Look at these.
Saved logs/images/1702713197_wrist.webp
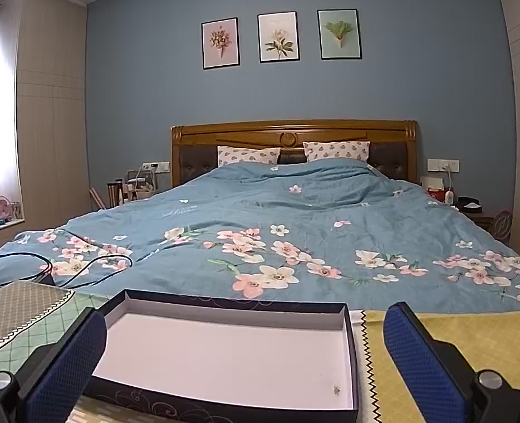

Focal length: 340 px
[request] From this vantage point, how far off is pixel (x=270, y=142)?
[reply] 239 centimeters
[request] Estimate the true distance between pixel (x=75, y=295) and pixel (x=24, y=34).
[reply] 261 centimeters
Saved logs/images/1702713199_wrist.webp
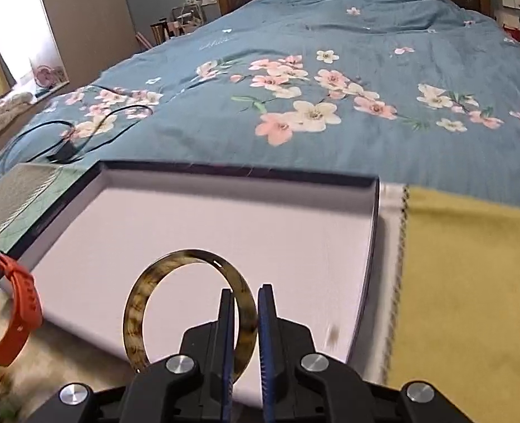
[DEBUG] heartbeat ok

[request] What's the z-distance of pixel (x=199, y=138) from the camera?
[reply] 55 centimeters
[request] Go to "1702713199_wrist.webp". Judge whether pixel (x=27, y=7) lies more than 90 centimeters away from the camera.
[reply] yes
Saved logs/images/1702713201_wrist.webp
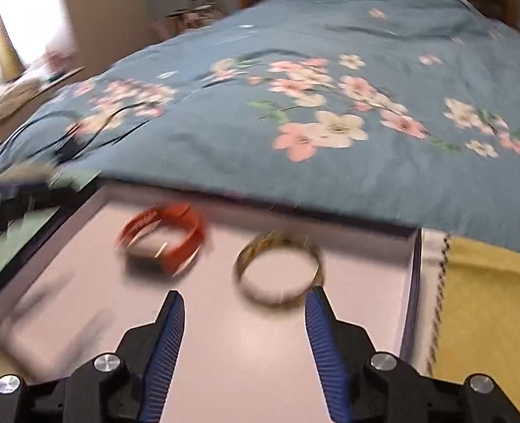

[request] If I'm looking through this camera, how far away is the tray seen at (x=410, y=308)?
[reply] 18 centimeters
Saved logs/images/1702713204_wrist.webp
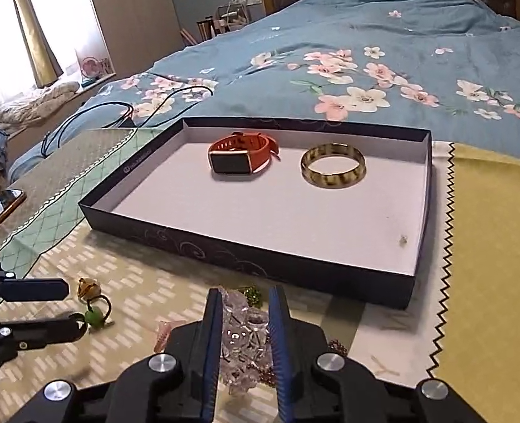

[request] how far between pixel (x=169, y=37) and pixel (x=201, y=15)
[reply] 35 centimeters
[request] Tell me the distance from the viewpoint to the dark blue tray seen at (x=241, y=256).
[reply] 23 centimeters
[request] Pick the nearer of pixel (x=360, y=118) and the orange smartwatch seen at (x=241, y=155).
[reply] the orange smartwatch seen at (x=241, y=155)
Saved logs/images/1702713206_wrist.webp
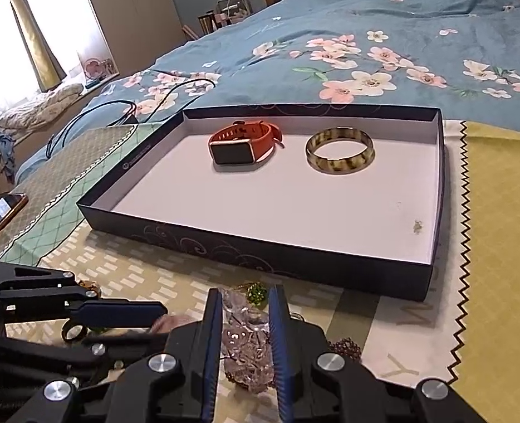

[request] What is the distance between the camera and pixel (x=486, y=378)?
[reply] 13 centimeters
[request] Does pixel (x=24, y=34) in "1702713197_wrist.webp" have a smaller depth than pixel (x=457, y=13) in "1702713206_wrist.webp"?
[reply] no
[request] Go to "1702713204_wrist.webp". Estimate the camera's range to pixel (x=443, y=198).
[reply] 27 centimeters
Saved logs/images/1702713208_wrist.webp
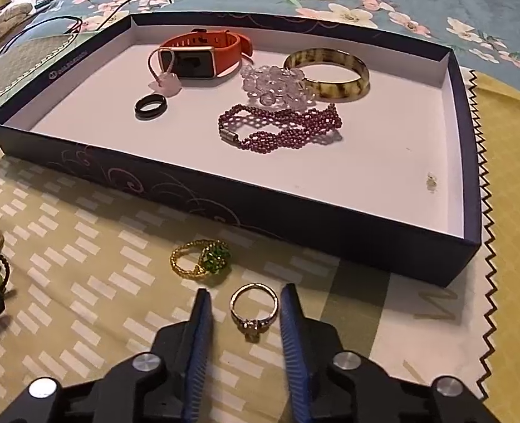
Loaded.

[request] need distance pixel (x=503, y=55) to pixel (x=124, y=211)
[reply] 72 centimeters
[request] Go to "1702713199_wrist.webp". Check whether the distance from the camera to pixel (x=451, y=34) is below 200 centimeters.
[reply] yes
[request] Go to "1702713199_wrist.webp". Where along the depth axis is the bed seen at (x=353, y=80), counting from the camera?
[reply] 73 centimeters
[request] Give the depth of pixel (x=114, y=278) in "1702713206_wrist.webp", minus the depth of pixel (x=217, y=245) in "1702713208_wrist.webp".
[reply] 11 centimeters
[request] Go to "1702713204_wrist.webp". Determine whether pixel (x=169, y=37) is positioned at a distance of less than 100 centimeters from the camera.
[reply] no
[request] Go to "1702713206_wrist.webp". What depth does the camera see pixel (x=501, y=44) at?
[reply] 73 centimeters
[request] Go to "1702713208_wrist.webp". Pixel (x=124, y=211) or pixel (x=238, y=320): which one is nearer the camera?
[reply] pixel (x=238, y=320)
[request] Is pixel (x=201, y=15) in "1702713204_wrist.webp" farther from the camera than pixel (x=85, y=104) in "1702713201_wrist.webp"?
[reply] yes
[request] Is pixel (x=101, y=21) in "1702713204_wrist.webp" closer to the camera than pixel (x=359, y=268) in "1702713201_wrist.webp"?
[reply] no
